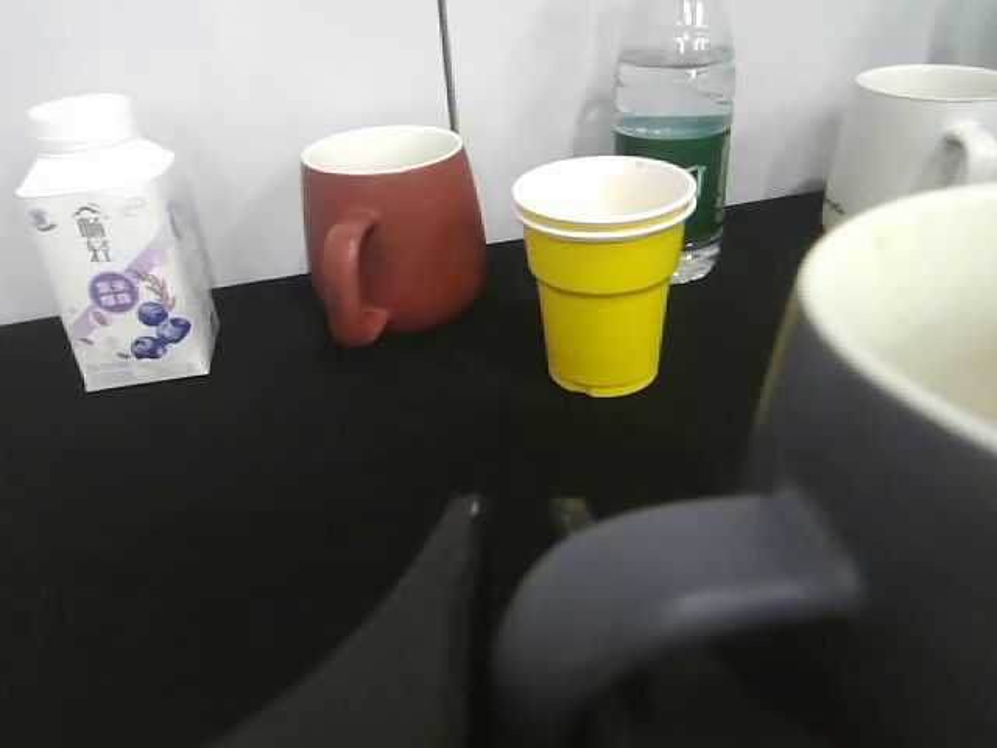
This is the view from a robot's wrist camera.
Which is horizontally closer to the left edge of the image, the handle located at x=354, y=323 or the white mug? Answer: the handle
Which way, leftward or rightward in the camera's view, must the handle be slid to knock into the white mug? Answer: rightward
